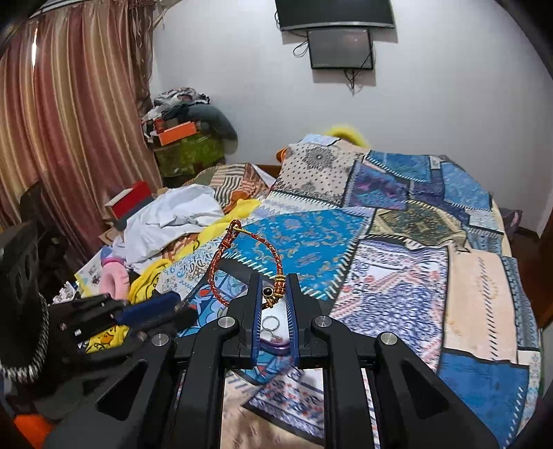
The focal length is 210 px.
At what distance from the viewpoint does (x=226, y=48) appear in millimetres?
1192

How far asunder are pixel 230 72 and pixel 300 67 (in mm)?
567

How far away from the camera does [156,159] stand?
1561 millimetres

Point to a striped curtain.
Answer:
[69, 121]

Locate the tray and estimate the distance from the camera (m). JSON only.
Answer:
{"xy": [277, 345], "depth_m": 0.212}

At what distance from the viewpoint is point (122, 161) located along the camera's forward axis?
1384mm

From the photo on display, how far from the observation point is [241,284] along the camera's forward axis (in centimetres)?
31.7

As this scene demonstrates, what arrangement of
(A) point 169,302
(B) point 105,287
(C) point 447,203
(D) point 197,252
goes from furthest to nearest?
1. (B) point 105,287
2. (C) point 447,203
3. (D) point 197,252
4. (A) point 169,302

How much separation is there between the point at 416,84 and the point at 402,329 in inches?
56.02

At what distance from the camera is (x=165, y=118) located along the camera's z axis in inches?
52.00

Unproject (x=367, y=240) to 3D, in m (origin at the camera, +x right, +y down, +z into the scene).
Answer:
(0.172, 0.021, 0.346)

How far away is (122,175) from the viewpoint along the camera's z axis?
1.434 meters

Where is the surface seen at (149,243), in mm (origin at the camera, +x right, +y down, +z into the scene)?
(-425, 53, 671)

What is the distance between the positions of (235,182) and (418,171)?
84.1cm

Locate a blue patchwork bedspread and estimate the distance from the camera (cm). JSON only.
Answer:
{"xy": [397, 263], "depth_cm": 29.3}

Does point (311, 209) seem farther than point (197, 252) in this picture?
Yes

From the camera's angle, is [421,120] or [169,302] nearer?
[169,302]

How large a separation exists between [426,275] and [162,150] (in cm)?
173.5

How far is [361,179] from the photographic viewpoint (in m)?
0.603

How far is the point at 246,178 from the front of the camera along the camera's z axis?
41.44 inches
